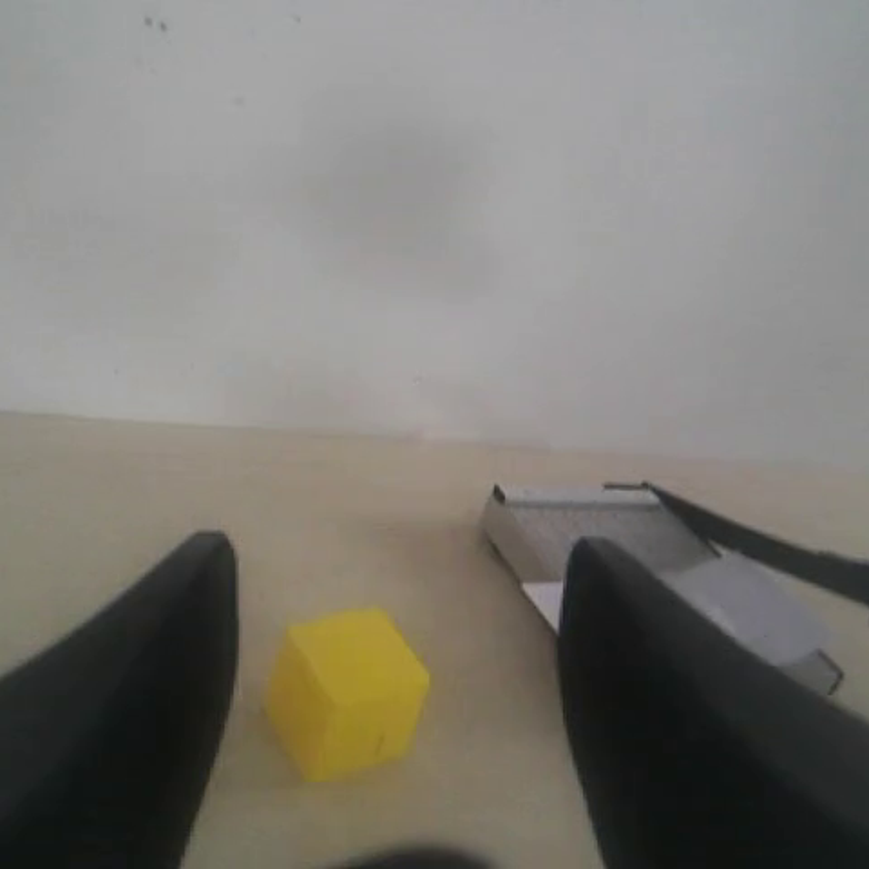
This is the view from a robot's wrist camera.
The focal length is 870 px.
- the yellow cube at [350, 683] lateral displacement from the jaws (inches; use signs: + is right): -0.9
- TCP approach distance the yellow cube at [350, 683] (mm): 271
